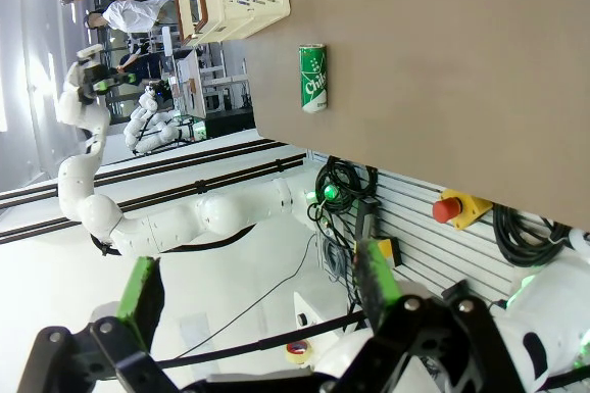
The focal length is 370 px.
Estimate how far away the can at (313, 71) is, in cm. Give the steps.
Actual size ≈ 13.8 cm
Opposite edges: (312, 44), (315, 112)
Size in pixels = √((315 − 312)² + (112 − 44)²) = 68 px
Depth = focal length × actual size ÷ size in pixels = 370 × 13.8 ÷ 68 = 75.1 cm
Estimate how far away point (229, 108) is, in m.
4.01
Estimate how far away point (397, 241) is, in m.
0.82
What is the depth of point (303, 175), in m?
1.11
